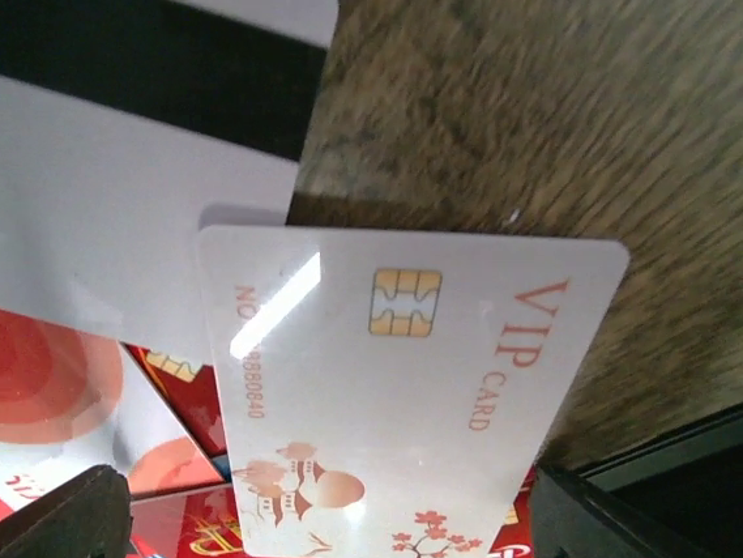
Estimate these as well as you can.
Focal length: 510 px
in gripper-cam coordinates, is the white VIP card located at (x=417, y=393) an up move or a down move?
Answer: up
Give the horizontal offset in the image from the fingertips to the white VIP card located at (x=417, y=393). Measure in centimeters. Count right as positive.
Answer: +1.3
